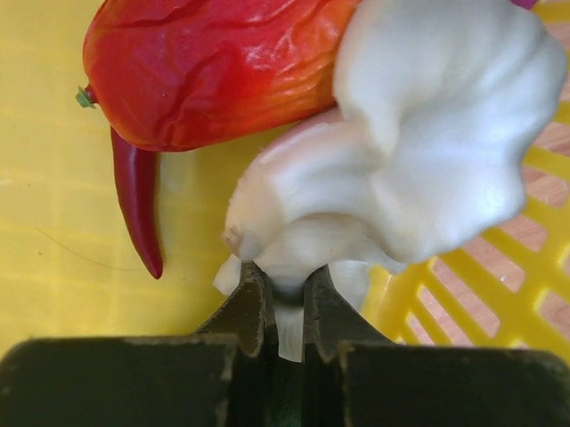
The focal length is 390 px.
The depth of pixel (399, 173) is 9.6 centimeters.
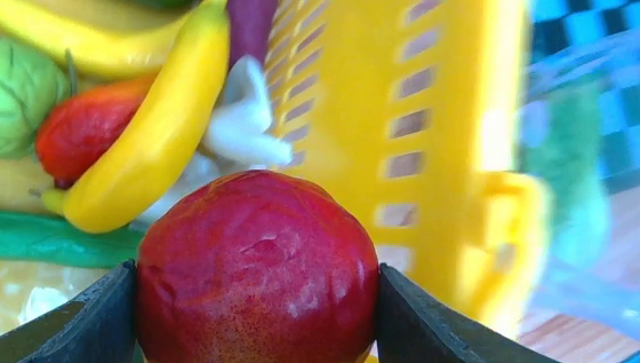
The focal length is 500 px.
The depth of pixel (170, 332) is 11.3 centimeters.
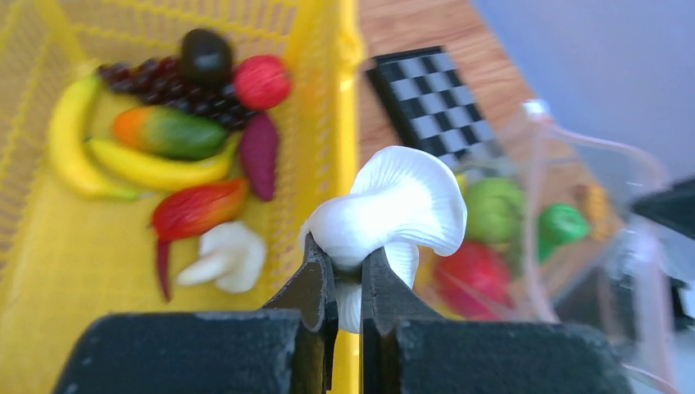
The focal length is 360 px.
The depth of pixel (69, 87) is 40.5 centimeters.
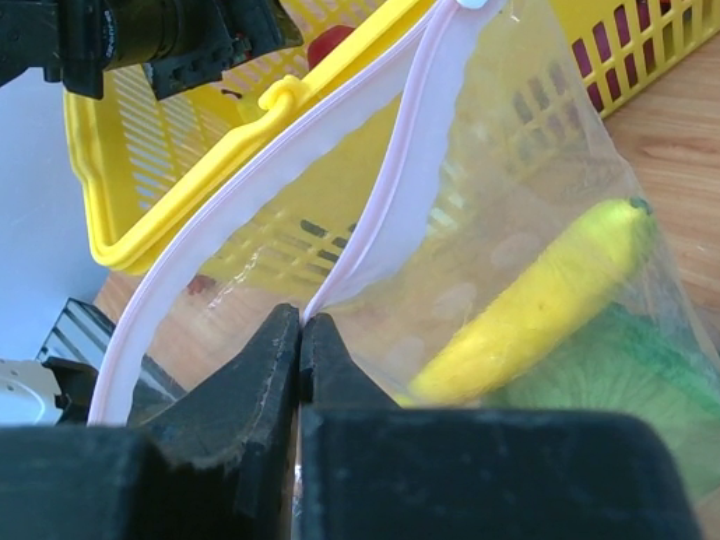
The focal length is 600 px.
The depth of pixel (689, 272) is 39.7 centimeters.
